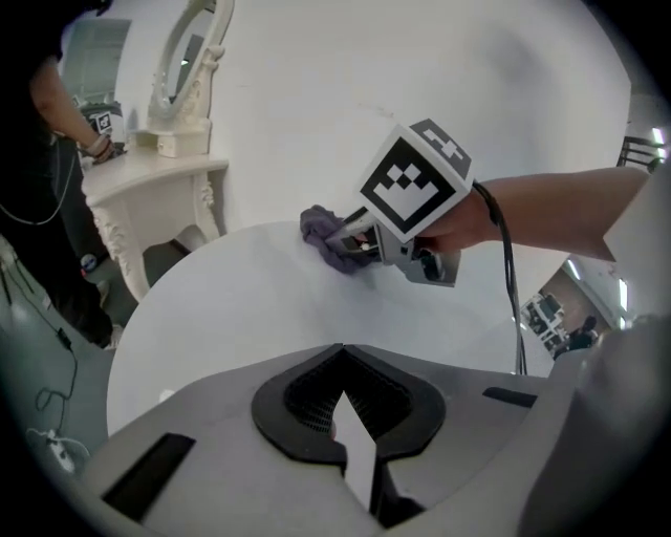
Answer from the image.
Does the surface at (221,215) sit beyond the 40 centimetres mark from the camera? yep
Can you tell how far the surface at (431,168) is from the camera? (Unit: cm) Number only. 8.5
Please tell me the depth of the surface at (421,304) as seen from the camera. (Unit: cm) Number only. 24.5
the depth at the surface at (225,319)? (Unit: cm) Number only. 12.4
